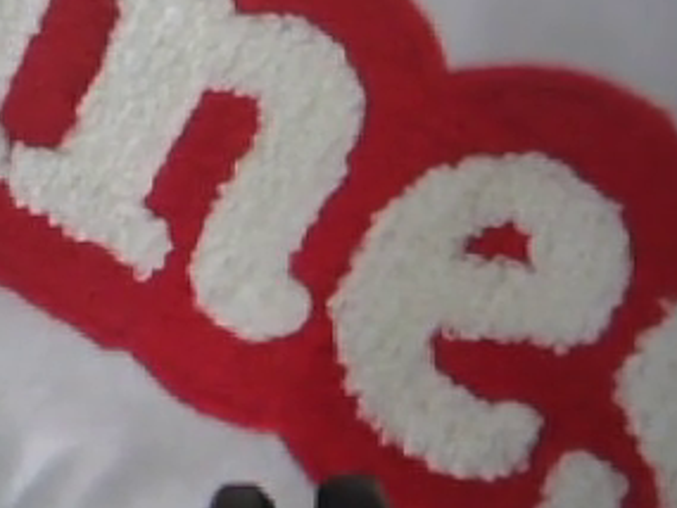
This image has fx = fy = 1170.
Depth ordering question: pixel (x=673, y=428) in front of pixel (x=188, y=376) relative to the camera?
Yes
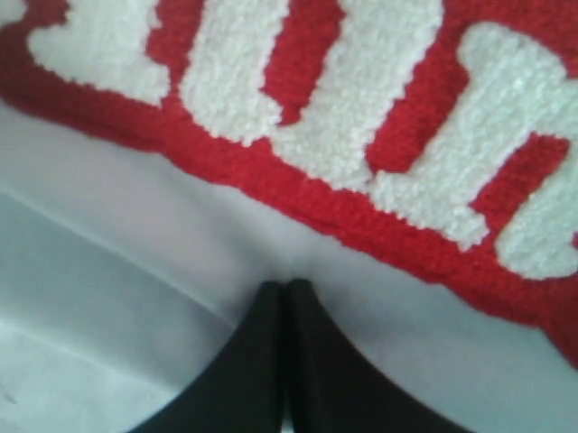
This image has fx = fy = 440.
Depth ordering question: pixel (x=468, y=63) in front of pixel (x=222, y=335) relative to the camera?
Yes
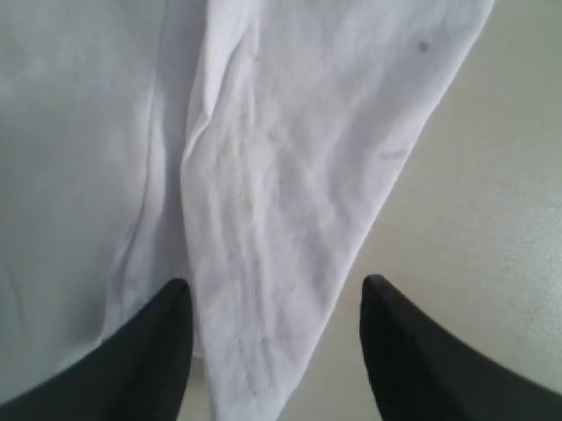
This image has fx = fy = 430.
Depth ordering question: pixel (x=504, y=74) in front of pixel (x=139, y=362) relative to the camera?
No
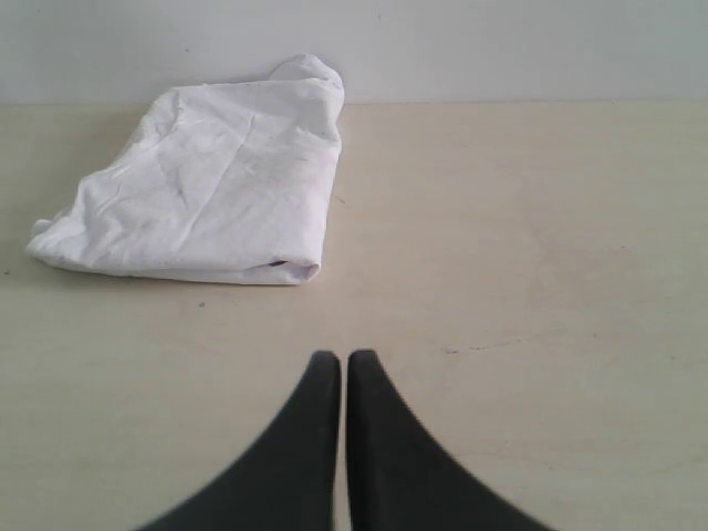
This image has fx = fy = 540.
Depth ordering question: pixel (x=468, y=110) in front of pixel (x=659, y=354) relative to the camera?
No
